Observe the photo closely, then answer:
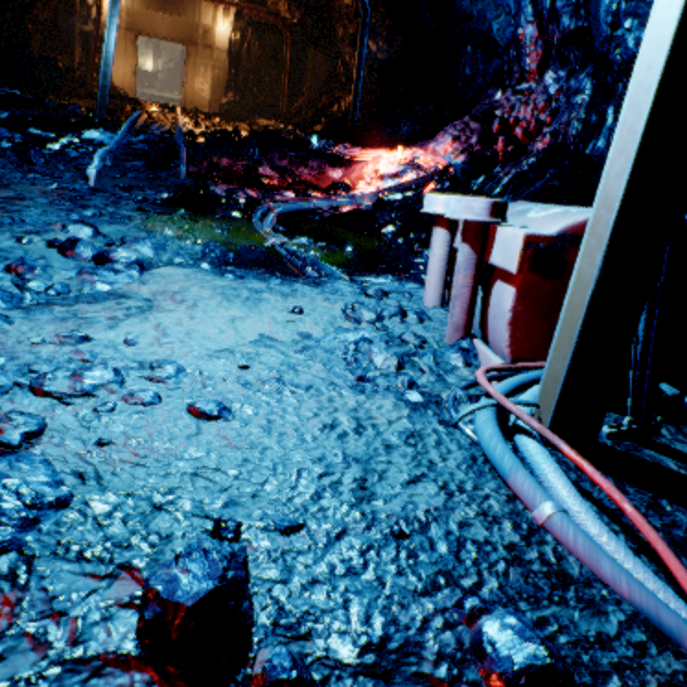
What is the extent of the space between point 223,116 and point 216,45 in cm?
315

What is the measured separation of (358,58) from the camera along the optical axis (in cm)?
1298

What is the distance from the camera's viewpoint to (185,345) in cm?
227

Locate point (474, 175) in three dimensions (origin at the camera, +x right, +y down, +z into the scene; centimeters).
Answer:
(148, -190, 706)

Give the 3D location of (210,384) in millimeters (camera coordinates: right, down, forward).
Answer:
(-463, 146, 1998)

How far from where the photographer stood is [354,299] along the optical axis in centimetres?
337

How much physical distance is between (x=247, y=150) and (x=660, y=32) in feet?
30.0

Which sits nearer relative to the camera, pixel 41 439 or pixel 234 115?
pixel 41 439

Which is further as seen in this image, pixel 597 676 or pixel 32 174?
pixel 32 174

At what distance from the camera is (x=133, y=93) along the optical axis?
2350cm

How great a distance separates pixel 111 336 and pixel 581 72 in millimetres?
6435

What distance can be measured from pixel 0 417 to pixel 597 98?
6.41m

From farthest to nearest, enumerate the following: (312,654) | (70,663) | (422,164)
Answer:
(422,164) → (312,654) → (70,663)

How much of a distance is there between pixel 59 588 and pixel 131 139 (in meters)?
9.01

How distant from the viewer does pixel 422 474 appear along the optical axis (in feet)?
5.63

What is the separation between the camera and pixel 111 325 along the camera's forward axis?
2351mm

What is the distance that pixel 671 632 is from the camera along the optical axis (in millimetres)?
1302

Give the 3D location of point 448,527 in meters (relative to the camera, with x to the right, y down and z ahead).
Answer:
(0.26, 0.48, 1.49)

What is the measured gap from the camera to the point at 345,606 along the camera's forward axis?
118cm

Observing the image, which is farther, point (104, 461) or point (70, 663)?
point (104, 461)

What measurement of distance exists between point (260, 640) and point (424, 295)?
2.66 metres

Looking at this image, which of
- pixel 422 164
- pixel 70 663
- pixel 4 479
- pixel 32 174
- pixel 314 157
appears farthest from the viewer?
pixel 314 157

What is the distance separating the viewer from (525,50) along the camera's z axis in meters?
8.28
